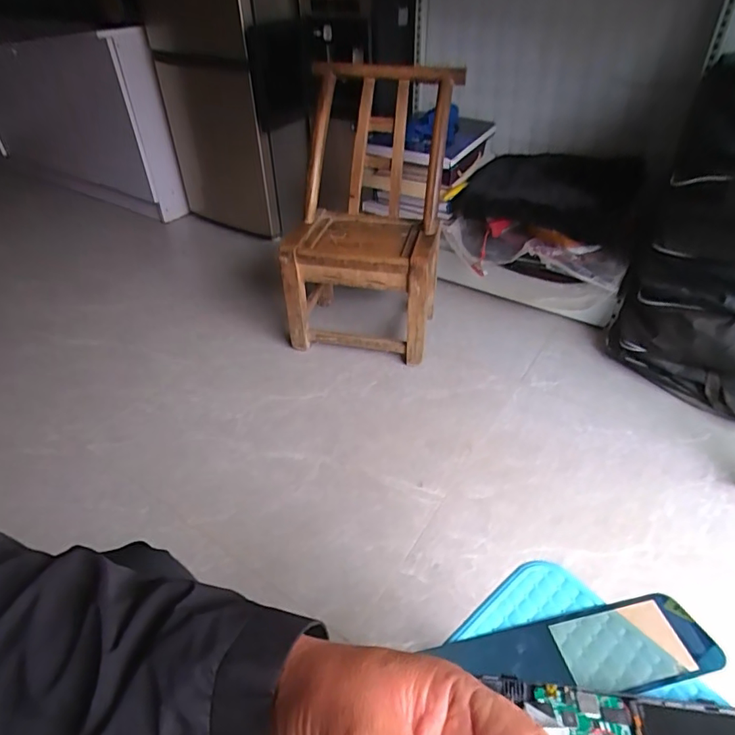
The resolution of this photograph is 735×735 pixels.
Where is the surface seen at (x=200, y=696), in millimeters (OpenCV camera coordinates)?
(-82, 161, 243)

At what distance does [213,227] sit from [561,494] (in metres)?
1.712

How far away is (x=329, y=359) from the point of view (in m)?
1.450

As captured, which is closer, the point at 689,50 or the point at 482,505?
the point at 482,505

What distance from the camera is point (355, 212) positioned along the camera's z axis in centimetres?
140.1

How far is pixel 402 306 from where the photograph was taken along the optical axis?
5.206 ft

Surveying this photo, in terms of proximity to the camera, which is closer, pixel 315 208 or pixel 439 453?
pixel 439 453

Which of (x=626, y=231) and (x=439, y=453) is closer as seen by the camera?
(x=439, y=453)

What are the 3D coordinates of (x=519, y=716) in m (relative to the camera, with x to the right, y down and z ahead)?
(0.062, 0.144, 0.204)

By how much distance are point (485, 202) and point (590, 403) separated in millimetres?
603

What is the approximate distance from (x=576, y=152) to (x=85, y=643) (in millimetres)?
1762

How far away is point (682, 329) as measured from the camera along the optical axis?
46.15 inches

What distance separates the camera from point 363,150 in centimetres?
123.3

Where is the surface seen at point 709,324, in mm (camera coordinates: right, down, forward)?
(782, -99, 1136)

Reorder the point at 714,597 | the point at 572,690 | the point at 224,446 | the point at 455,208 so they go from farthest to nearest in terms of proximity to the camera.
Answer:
the point at 455,208 → the point at 224,446 → the point at 714,597 → the point at 572,690

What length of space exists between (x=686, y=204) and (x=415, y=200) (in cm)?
78.1

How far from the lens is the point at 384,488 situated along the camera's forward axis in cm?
108.7

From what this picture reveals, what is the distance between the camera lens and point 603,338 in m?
1.453

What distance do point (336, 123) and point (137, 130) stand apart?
0.735 m

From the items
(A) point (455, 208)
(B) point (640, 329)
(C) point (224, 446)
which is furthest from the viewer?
(A) point (455, 208)

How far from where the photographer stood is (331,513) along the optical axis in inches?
42.45

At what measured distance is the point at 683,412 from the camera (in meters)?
1.235

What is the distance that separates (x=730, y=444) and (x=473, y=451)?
588 millimetres
